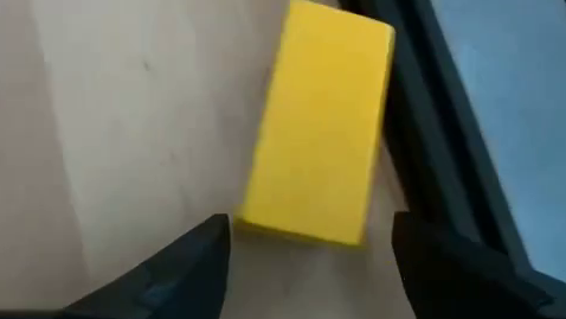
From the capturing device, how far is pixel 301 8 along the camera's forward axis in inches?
3.78

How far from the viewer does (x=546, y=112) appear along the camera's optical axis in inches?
5.45

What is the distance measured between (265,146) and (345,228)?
2.6 centimetres

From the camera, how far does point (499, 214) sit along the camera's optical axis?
0.365 ft

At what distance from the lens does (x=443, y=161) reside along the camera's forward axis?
0.378 feet

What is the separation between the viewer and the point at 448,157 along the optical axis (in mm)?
116

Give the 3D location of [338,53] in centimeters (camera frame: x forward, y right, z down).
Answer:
(9.6, 1.4, -2.6)

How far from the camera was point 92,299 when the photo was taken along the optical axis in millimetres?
60

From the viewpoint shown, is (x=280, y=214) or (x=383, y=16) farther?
(x=383, y=16)

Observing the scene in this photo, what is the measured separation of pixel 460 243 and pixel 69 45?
0.123 m

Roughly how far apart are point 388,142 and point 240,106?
5.0cm

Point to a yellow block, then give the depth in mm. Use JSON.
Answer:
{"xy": [319, 125], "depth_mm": 93}

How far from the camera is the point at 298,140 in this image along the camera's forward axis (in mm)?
91

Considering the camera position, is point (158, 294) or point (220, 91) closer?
point (158, 294)

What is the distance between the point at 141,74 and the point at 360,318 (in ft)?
0.334

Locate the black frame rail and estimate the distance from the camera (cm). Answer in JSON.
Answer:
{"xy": [425, 135], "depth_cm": 11.6}

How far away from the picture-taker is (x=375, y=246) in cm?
12.2

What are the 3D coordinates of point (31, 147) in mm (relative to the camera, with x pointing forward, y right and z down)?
(110, -74, -3)
